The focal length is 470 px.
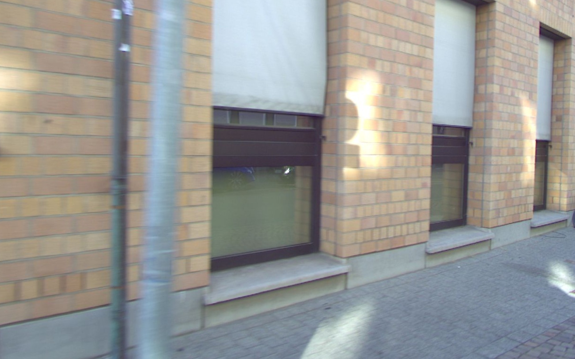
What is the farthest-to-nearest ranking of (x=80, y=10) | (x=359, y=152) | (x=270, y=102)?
(x=359, y=152)
(x=270, y=102)
(x=80, y=10)

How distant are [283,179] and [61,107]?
241cm

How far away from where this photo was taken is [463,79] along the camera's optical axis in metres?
6.42

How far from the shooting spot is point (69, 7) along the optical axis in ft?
10.0

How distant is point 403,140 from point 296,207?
1.43m

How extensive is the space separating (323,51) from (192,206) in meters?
2.13

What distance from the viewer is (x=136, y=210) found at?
3.41m

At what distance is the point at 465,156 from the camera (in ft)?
22.2

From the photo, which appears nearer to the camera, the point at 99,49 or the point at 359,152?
the point at 99,49

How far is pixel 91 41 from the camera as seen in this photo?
313 centimetres

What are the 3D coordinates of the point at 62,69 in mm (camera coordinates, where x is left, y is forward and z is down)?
(1439, 3048, -682)

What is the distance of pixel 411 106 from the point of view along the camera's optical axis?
5258 millimetres

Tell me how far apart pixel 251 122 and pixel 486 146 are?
378cm

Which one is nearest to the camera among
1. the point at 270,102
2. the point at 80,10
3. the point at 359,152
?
the point at 80,10

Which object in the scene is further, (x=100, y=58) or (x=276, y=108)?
(x=276, y=108)

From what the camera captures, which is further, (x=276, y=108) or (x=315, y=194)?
(x=315, y=194)

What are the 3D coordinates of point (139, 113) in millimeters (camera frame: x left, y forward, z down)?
(1061, 3393, -462)

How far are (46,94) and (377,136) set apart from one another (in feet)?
10.3

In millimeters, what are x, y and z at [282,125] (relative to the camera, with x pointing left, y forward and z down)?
(44, 4587, -514)

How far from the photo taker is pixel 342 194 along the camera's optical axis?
15.5ft

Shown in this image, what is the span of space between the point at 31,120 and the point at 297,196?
2.75 m

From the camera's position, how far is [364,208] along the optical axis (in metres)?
4.88

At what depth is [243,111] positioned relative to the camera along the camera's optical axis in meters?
4.52
